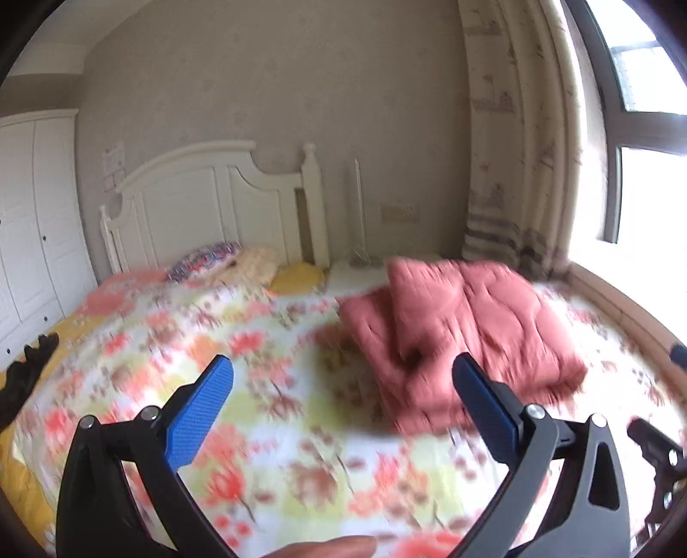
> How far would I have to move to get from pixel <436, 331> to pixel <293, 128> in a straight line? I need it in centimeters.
115.0 centimeters
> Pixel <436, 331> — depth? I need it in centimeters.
26.5 centimeters
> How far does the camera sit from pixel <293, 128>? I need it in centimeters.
105.6 centimeters
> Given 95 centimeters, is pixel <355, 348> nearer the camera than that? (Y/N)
Y
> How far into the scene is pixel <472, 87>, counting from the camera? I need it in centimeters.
74.3 centimeters
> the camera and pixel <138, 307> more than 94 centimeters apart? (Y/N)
N
